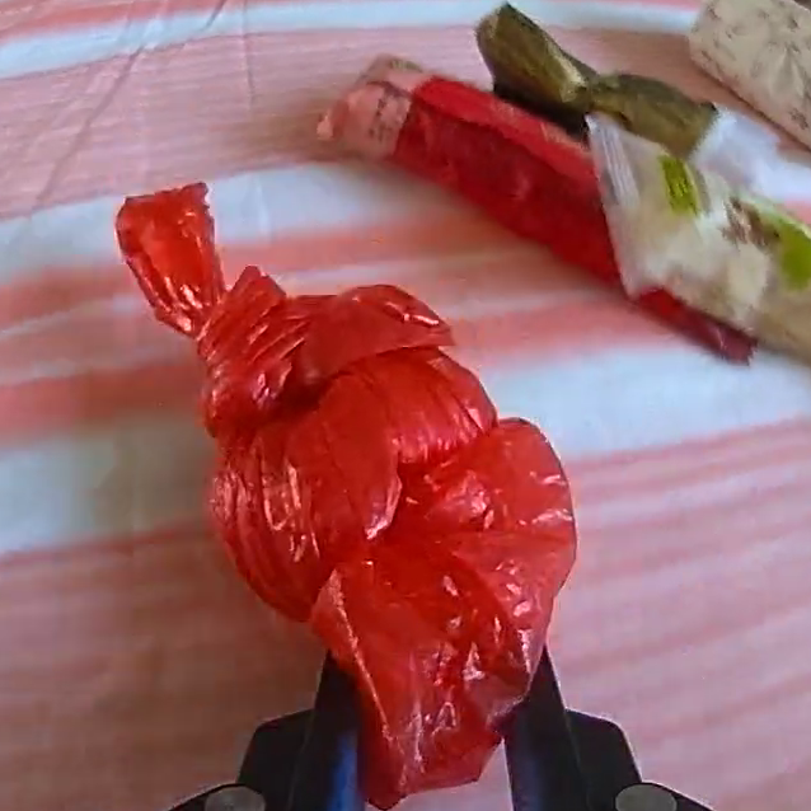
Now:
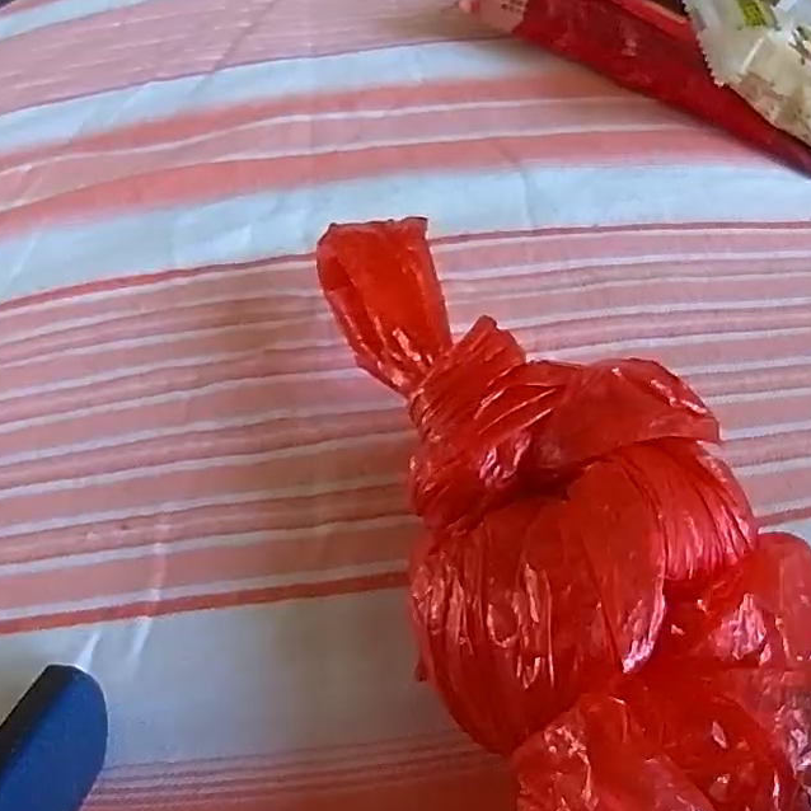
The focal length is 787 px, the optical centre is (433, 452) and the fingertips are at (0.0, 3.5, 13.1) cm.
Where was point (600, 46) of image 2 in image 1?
[486, 187]
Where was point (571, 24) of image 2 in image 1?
[452, 162]
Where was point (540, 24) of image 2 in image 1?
[415, 157]
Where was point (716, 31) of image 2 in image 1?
[631, 209]
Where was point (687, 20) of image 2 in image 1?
[592, 163]
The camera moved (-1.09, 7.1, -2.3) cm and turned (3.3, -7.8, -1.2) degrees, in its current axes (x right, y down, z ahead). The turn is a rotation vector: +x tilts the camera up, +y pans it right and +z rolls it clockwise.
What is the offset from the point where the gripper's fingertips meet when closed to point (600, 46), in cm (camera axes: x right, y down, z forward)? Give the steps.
Same point in image 1: (486, 187)
Lens distortion: too large to triangulate
Depth ≈ 22.1 cm
Right of the camera ≈ 5.3 cm
Down from the camera ≈ -12.8 cm
From the fingertips = (right, down, depth) - fingertips = (5.3, -12.8, 22.1) - (0.0, 3.5, 13.1) = (5.3, -16.3, 9.0) cm
Between the fingers? no
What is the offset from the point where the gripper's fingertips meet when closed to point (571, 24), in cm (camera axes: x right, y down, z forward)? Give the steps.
Same point in image 1: (452, 162)
Lens distortion: too large to triangulate
Depth ≈ 22.2 cm
Right of the camera ≈ 4.4 cm
Down from the camera ≈ -13.7 cm
From the fingertips = (right, down, depth) - fingertips = (4.4, -13.7, 22.2) - (0.0, 3.5, 13.1) = (4.4, -17.2, 9.1) cm
Between the fingers? no
